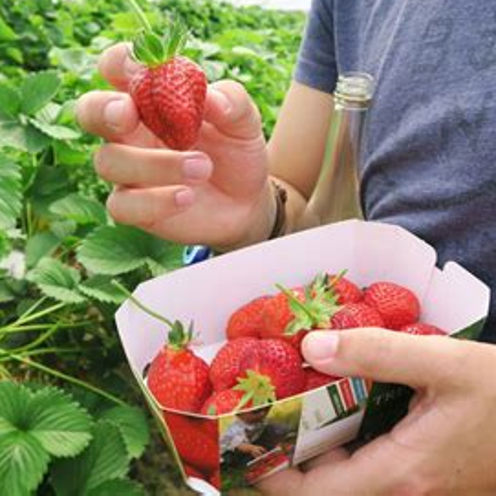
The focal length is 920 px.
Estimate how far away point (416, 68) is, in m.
0.572
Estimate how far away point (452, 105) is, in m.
0.540
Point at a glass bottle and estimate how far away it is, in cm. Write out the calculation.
Pixel: (343, 154)
Edges: (326, 224), (357, 72)
Apparent size = sqrt((357 - 326)^2 + (224 - 72)^2) = 155 px
Physical size: about 11.4 cm
Depth = focal length * physical size / apparent size = 920 * 11.4 / 155 = 67.7 cm
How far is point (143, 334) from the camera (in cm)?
51.4
